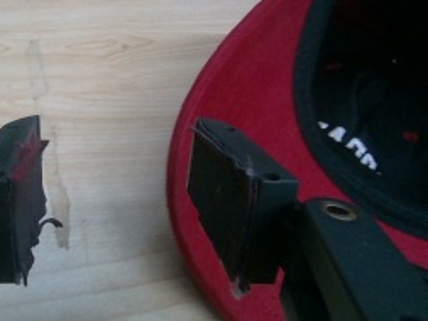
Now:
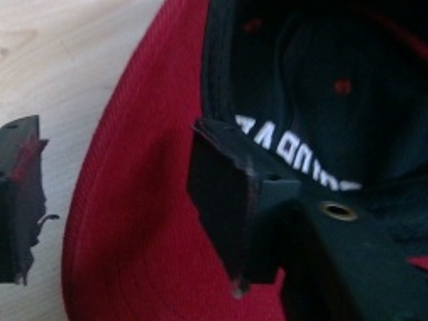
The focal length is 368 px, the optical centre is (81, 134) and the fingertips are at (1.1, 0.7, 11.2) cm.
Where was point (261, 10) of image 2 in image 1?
[343, 59]
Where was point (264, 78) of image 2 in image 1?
[342, 96]
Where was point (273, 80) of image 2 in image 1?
[349, 99]
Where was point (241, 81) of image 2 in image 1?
[320, 94]
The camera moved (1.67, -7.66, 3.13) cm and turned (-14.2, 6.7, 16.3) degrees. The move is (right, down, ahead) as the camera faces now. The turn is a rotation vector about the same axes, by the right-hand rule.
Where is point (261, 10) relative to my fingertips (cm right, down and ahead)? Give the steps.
Same point in image 1: (343, 59)
Lens distortion: small
With the camera's turn undone = (343, 59) rotated by (14.2, -6.7, -16.3) degrees = (262, -103)
Disparity in y = -103 - 10 = -113 px
Pixels from centre = -103 - 134 = -237 px
Depth = (focal length * move down - pixels from centre * move ahead) / disparity = (368 * (-7.66) - (-237) * 3.13) / (-113) = (-2818.88 - (-741.81)) / (-113) = -2077.07 / (-113) = 18.4 cm
Right of the camera = (x - centre x) * depth / focal length = (261 - 81) * 18.4 / 368 = 9.0 cm
Down from the camera = (y - centre y) * depth / focal length = (10 - 134) * 18.4 / 368 = -6.2 cm
From the fingertips = (right, down, depth) - fingertips = (9.0, -6.2, 18.4) - (1.1, 0.7, 11.2) = (7.9, -6.9, 7.2) cm
Between the fingers? no
